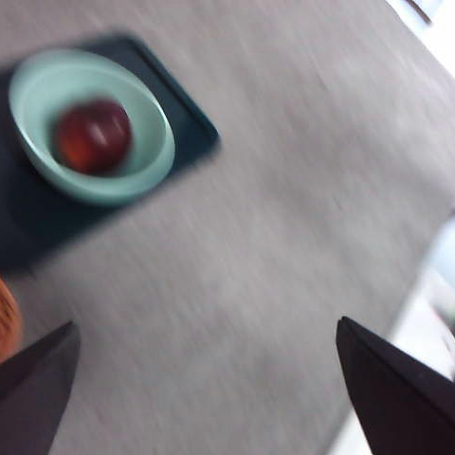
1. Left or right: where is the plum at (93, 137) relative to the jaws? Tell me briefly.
I'd say left.
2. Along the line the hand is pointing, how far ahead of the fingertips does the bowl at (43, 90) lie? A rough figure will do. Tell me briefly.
26 centimetres in the pointing direction.
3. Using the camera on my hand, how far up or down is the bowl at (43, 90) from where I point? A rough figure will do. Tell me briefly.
Around 5 centimetres up, I think.
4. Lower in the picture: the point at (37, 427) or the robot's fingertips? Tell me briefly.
In the picture, the point at (37, 427) appears lower than the robot's fingertips.
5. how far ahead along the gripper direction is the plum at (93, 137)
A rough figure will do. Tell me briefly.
24 centimetres or so.
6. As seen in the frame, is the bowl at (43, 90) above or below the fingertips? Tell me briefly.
In the frame, the bowl at (43, 90) is above the fingertips.
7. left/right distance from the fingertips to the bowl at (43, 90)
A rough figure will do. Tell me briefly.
My estimate is 14 centimetres left.
